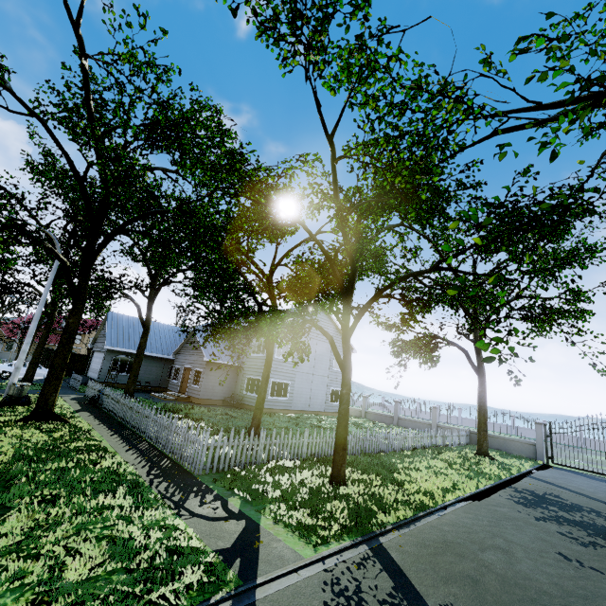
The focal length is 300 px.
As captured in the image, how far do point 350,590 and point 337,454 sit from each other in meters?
4.38

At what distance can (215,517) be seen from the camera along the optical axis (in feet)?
19.6

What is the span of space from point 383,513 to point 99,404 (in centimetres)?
1590

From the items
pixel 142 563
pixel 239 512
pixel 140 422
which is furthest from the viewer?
pixel 140 422

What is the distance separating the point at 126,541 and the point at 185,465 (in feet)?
13.8

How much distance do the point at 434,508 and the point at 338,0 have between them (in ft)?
37.6

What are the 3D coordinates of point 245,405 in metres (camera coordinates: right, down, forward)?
(-4.41, 7.91, 23.34)

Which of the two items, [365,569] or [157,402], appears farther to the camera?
[157,402]

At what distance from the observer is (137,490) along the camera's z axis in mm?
6656

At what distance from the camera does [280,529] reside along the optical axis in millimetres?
5879

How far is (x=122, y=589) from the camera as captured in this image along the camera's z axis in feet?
12.4

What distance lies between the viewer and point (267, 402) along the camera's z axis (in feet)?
73.6

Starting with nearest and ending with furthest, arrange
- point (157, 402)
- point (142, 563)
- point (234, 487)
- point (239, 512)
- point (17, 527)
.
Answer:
point (142, 563)
point (17, 527)
point (239, 512)
point (234, 487)
point (157, 402)

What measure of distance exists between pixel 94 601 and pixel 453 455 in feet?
54.1

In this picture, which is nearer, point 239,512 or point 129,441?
point 239,512

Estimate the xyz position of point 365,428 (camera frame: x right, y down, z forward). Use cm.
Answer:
(432, 873, 2109)

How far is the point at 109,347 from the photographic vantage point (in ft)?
84.0

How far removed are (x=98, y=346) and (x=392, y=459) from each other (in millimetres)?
28209

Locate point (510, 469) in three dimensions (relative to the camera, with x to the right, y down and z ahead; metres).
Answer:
(10.24, 8.18, 14.92)

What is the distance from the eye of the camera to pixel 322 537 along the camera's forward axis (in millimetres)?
5730

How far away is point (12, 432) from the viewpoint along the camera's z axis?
9.72 m

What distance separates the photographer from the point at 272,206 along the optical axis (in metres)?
9.29

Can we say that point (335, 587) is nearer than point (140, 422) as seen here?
Yes
